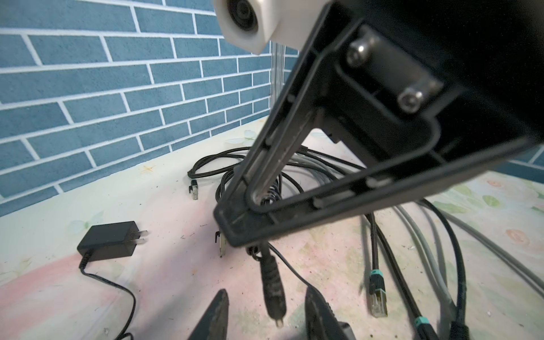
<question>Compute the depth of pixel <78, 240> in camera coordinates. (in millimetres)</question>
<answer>257 millimetres.</answer>
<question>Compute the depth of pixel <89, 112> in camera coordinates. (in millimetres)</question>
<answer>346 millimetres.</answer>
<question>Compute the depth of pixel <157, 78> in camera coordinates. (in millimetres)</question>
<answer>407 millimetres.</answer>
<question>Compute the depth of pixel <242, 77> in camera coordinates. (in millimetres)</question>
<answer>578 millimetres.</answer>
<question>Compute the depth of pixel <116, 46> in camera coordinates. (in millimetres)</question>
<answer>342 millimetres.</answer>
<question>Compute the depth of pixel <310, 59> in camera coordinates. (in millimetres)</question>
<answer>64 millimetres.</answer>
